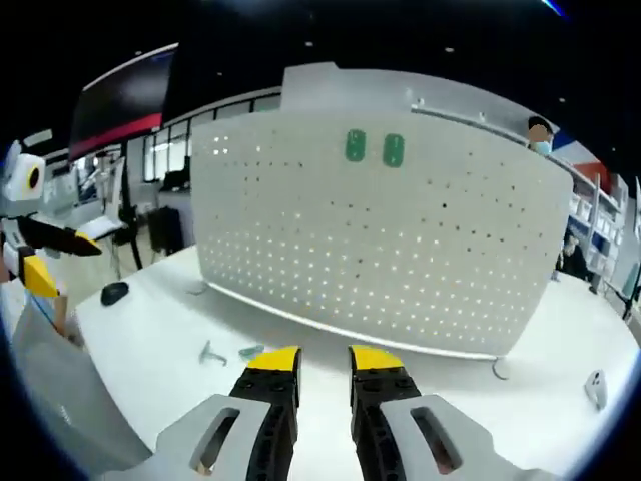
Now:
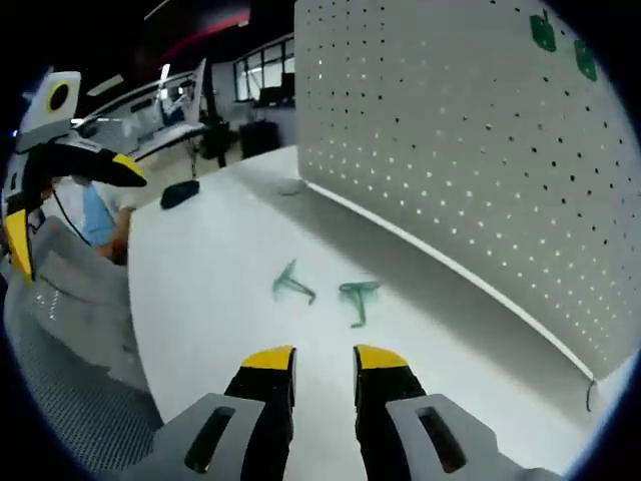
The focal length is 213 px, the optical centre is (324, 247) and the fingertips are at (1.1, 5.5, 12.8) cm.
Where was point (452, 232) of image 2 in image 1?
[322, 308]
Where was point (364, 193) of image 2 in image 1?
[254, 287]
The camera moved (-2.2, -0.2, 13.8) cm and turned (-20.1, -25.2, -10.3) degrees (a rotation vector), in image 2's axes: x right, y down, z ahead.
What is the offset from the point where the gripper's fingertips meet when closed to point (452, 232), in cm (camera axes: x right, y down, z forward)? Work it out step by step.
Same point in image 1: (322, 308)
Lens distortion: too large to triangulate
Estimated depth: about 22.1 cm
Right of the camera: about 15.2 cm
Down from the camera: about -1.8 cm
From the fingertips = (right, down, depth) - fingertips = (15.2, -1.8, 22.1) - (1.1, 5.5, 12.8) = (14.1, -7.3, 9.3) cm
Between the fingers? no
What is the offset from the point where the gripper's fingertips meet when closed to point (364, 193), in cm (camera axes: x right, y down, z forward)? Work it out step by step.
Same point in image 1: (254, 287)
Lens distortion: too large to triangulate
Estimated depth: about 30.0 cm
Right of the camera: about 5.7 cm
Down from the camera: about -7.9 cm
From the fingertips = (right, down, depth) - fingertips = (5.7, -7.9, 30.0) - (1.1, 5.5, 12.8) = (4.6, -13.4, 17.2) cm
Between the fingers? no
